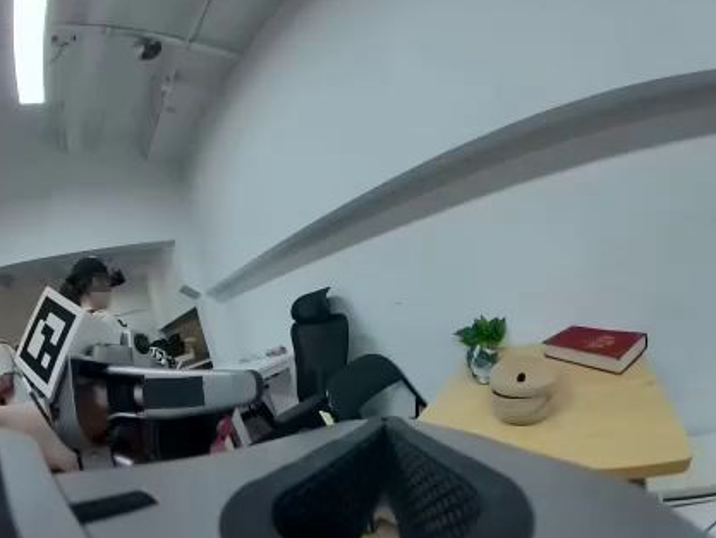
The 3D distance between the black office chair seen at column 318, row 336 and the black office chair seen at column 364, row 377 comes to 39 cm.
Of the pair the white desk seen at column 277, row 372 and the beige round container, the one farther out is the white desk.
